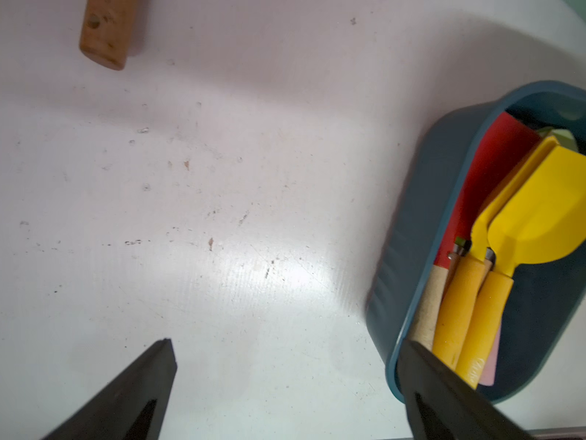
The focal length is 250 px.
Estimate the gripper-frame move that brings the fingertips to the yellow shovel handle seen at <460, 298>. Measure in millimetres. 143 millimetres to the right, then 58 millimetres down, then 88 millimetres forward
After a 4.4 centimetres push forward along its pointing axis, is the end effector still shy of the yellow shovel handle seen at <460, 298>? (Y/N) Y
